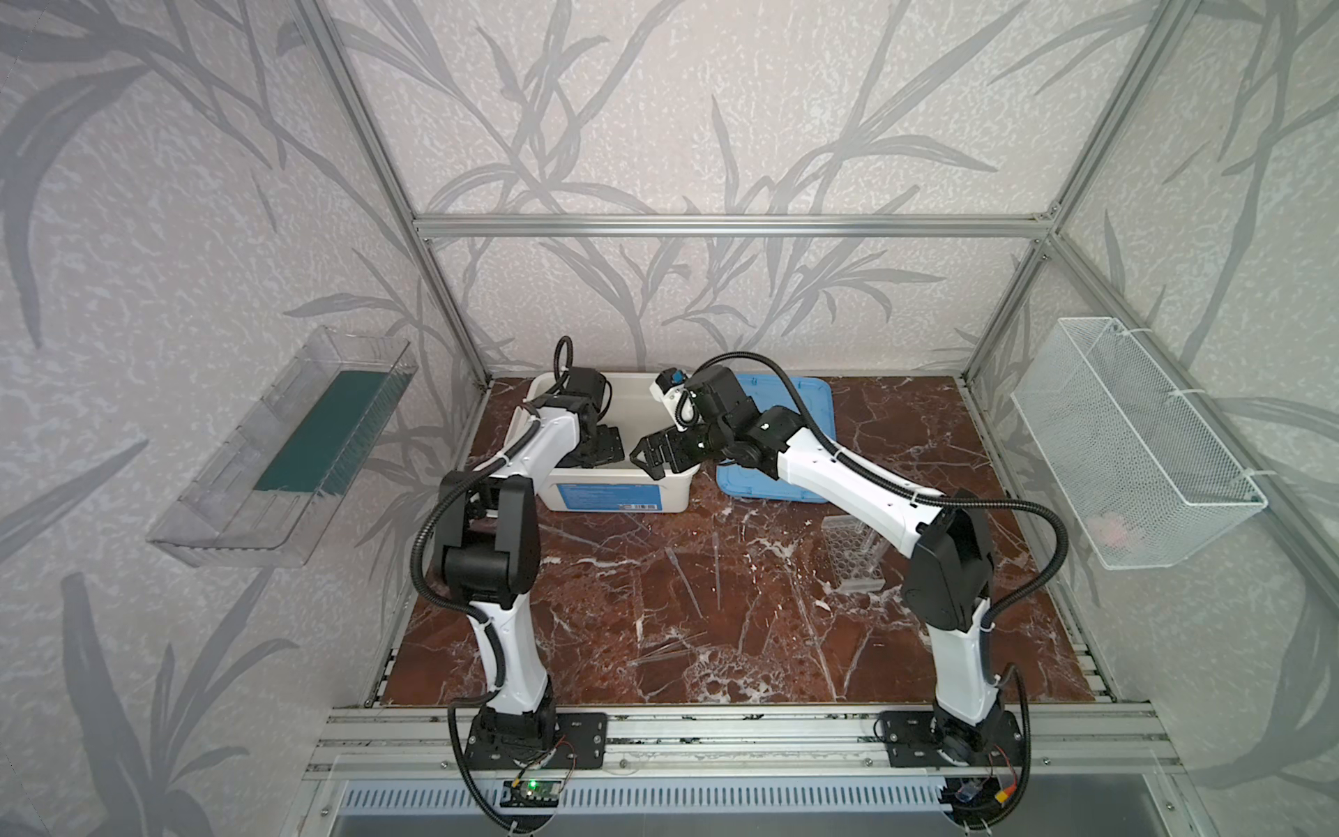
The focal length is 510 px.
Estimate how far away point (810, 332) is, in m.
1.198
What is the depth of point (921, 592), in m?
0.528
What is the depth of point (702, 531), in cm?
97.8
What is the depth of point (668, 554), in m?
0.940
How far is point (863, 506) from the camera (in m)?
0.555
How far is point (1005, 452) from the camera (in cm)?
115.7
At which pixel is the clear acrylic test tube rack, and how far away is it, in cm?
(844, 537), 94.0 cm
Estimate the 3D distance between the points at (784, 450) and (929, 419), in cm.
69.6
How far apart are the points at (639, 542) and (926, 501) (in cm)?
58.3
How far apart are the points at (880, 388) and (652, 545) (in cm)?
65.5
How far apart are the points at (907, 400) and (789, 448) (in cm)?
70.7
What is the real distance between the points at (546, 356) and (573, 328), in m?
0.121
